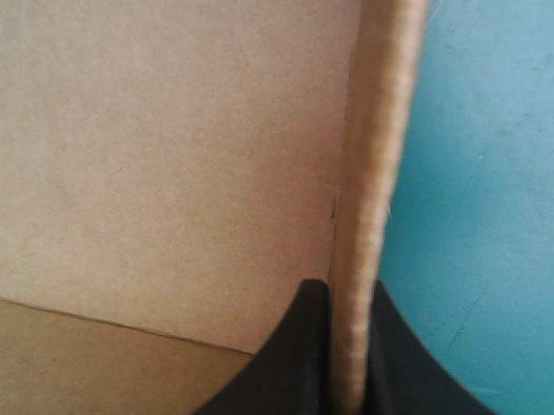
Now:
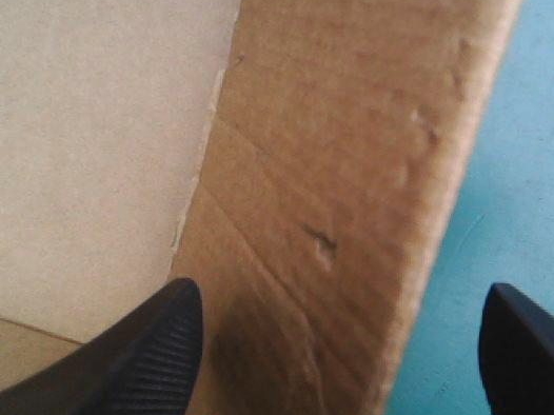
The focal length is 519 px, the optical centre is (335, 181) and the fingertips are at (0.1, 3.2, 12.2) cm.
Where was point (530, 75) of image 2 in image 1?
[516, 4]
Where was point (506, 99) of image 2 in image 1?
[495, 31]
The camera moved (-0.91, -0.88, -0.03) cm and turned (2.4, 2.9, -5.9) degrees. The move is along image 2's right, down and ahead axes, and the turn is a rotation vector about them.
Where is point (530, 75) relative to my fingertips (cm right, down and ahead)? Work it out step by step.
Match in image 1: (516, 4)
Lens distortion: small
Corrected for the turn = (516, 4) rotated by (-2.4, -2.9, 5.9) degrees = (501, 48)
Shift in x = 501 - 530 = -29 px
Pixels from centre = 501 - 335 = 166 px
Depth = (focal length · move right - pixels from centre · move ahead) / shift = (519 · (-0.91) - 166 · (-0.03)) / (-29) = (-472.29 - (-4.98)) / (-29) = -467.31 / (-29) = 16.1 cm
Right of the camera = (x - centre x) · depth / focal length = (530 - 335) · 16.1 / 519 = 6.0 cm
Down from the camera = (y - centre y) · depth / focal length = (75 - 181) · 16.1 / 519 = -3.3 cm
From the fingertips = (right, down, depth) - fingertips = (6.0, -3.3, 16.1) - (0.1, 3.2, 12.2) = (5.9, -6.5, 3.9) cm
Between the fingers? no
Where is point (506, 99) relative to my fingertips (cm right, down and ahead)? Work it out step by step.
Match in image 1: (495, 31)
Lens distortion: small
Corrected for the turn = (495, 31) rotated by (-2.4, -2.9, 5.9) degrees = (478, 72)
Shift in x = 478 - 506 = -28 px
Pixels from centre = 478 - 335 = 143 px
Depth = (focal length · move right - pixels from centre · move ahead) / shift = (519 · (-0.91) - 143 · (-0.03)) / (-28) = (-472.29 - (-4.29)) / (-28) = -468 / (-28) = 16.7 cm
Right of the camera = (x - centre x) · depth / focal length = (506 - 335) · 16.7 / 519 = 5.5 cm
Down from the camera = (y - centre y) · depth / focal length = (99 - 181) · 16.7 / 519 = -2.6 cm
From the fingertips = (right, down, depth) - fingertips = (5.5, -2.6, 16.7) - (0.1, 3.2, 12.2) = (5.4, -5.8, 4.5) cm
Between the fingers? no
